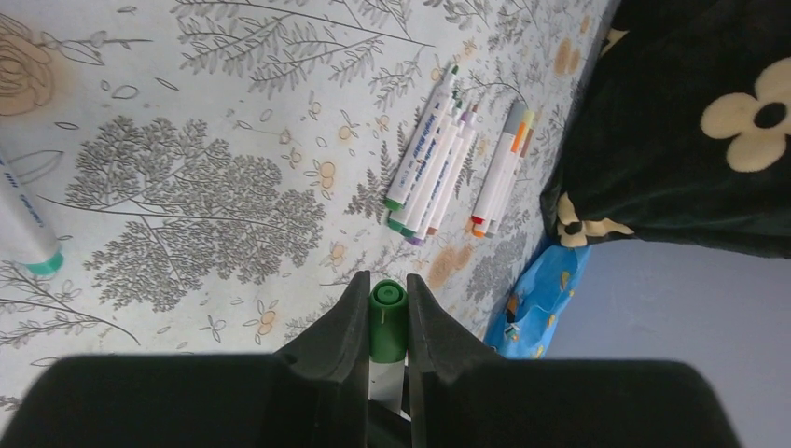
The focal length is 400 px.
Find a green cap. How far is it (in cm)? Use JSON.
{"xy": [388, 316], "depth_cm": 12.2}
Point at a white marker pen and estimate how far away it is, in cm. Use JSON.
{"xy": [440, 100], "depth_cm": 28.1}
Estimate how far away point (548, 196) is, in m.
0.542
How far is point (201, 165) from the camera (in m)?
0.178
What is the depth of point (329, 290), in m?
0.278
